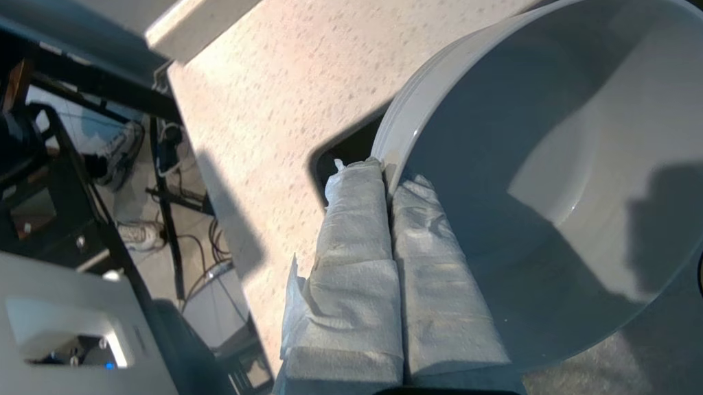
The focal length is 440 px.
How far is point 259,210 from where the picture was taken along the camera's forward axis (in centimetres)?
37.6

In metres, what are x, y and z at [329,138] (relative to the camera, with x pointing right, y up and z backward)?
(-0.018, 0.048, -0.358)

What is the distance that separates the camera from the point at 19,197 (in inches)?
22.46

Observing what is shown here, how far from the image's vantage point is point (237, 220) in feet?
1.258

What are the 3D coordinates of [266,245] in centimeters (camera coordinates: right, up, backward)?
(-7.1, -4.0, -36.7)

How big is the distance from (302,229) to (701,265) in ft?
1.266

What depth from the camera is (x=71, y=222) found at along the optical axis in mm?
538

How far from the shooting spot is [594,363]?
45.4 centimetres

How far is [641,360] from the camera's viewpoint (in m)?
0.439

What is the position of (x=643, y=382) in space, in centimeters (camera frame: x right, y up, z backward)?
(28.6, -18.1, -43.5)

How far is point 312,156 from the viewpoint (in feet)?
1.196

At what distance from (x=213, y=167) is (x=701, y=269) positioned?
1.560ft

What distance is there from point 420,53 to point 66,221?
47.7cm

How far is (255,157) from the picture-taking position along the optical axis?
386 mm

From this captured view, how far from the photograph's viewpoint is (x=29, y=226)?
0.568 m
